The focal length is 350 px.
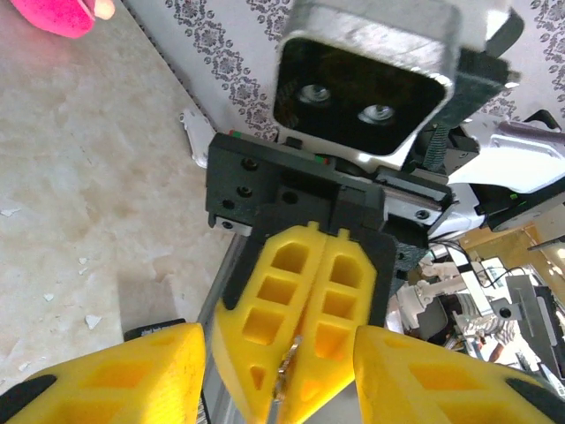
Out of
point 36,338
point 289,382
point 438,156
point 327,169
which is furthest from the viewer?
point 36,338

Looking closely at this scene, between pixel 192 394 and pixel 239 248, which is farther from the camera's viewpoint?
pixel 239 248

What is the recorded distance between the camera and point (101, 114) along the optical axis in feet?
1.411

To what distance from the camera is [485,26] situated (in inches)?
3.33

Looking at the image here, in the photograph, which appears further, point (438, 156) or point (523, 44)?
point (523, 44)

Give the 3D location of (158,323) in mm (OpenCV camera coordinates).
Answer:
(-118, 108, 345)

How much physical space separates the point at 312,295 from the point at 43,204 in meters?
0.305

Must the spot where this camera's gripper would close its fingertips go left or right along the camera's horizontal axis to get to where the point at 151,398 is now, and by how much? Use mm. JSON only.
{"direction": "left", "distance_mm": 22}

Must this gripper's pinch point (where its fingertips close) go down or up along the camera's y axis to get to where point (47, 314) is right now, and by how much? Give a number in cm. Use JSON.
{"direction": "down", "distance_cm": 4.6}

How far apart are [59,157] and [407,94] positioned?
36.8 centimetres

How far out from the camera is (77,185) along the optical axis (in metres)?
0.355

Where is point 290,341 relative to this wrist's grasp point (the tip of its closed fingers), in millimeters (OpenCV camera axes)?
(3, 5, 13)

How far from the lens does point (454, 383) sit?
70 millimetres

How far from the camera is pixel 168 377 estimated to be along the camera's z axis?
66 mm

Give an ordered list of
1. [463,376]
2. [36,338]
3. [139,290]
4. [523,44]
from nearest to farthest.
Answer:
[463,376]
[36,338]
[139,290]
[523,44]

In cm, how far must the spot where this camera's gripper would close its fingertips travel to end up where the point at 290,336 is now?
1.4

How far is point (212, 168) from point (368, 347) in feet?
0.292

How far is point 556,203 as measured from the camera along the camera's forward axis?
1.237 feet

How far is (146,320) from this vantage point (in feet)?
1.170

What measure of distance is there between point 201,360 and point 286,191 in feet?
0.214

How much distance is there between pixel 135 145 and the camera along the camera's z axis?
46.1 cm

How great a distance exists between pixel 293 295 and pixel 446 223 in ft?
1.211

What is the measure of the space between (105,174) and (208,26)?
0.420m

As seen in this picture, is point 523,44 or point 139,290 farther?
point 523,44

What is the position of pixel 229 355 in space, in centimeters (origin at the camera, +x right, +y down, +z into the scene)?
(-1.4, 4.2, 10.4)

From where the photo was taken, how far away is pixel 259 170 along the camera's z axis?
134 millimetres

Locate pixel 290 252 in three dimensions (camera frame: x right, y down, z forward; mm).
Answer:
(5, 13, 120)
